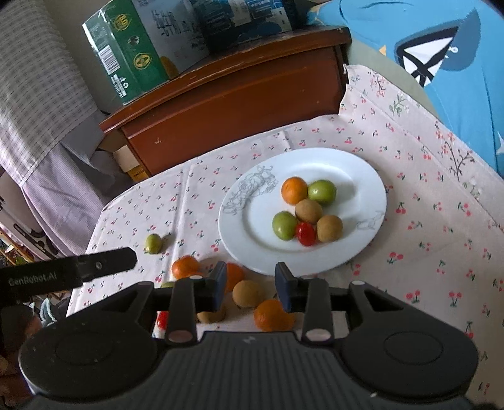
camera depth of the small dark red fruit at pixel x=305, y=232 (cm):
22.9
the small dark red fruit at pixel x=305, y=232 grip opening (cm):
2.0
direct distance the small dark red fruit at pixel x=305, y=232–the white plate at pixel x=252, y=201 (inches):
4.3
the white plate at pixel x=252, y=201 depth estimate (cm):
31.9
